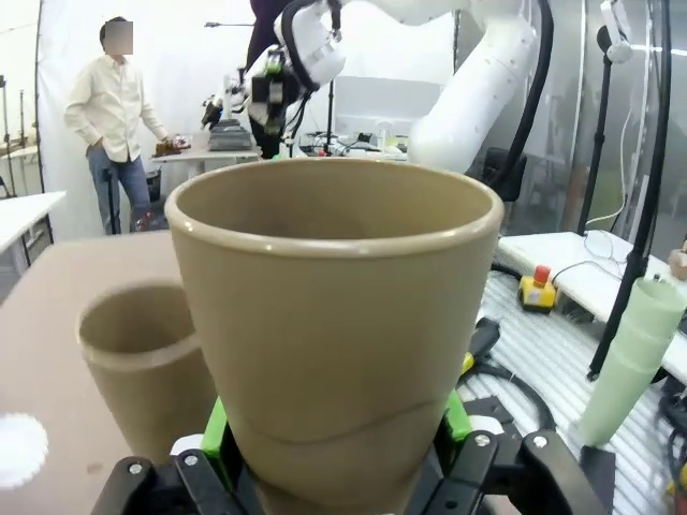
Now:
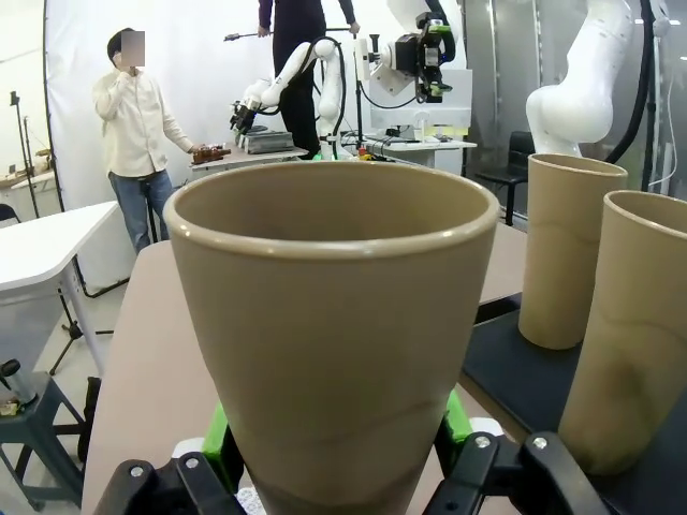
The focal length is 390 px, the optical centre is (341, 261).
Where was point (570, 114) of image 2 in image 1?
[430, 148]
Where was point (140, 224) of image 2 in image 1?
[109, 206]
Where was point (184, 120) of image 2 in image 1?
[164, 108]
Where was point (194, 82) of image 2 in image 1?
[178, 72]
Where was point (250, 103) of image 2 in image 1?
[216, 101]
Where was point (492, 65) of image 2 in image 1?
hidden
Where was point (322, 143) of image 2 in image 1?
[281, 145]
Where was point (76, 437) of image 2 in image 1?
hidden
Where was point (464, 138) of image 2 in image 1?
hidden
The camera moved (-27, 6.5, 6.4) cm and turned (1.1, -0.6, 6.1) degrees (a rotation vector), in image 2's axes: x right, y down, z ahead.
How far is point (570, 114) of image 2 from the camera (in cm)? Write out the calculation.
Match in image 1: (430, 148)
Lens distortion: too large to triangulate
Depth by eye ≈ 57.6 cm
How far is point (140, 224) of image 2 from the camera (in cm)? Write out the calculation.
Match in image 1: (109, 206)
Lens distortion: too large to triangulate
Depth by eye ≈ 208.9 cm
